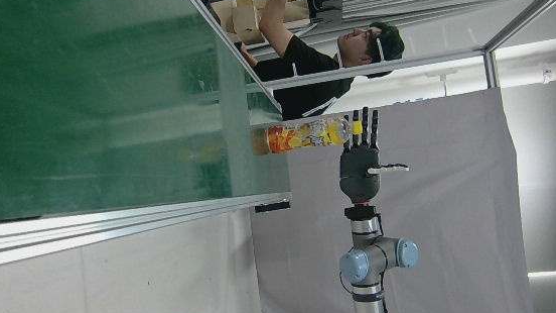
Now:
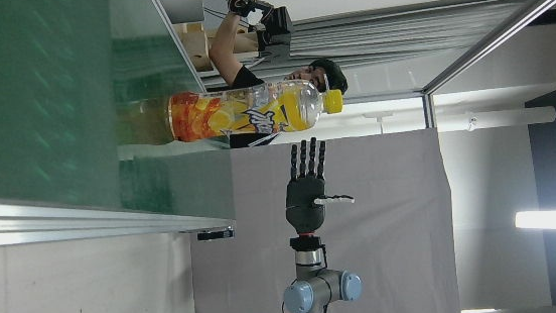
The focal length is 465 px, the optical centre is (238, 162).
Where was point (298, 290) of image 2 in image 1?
[353, 258]
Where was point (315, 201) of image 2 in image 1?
[369, 170]
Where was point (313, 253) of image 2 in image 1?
[369, 222]
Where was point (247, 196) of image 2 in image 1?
[302, 167]
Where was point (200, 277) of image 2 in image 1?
[261, 246]
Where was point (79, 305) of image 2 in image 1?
[146, 278]
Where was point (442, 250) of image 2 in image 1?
[507, 214]
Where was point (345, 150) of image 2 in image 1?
[402, 116]
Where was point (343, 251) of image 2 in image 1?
[401, 218]
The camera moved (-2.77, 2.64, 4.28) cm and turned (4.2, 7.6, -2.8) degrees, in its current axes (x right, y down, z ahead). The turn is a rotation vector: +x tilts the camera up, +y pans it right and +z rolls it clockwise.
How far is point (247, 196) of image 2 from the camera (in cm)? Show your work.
Same point in image 1: (302, 167)
Lens distortion: small
Without the rotation = (302, 167) rotated by (-4.2, -7.6, 2.8) degrees = (239, 203)
Disparity in x = 239 − 247 = -8 px, too small to triangulate
Depth ≈ 169.6 cm
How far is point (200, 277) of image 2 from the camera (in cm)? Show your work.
Same point in image 1: (261, 246)
Lens distortion: small
Without the rotation = (261, 246) rotated by (-4.2, -7.6, 2.8) degrees = (194, 282)
Disparity in x = 194 − 200 = -6 px, too small to triangulate
Depth ≈ 166.4 cm
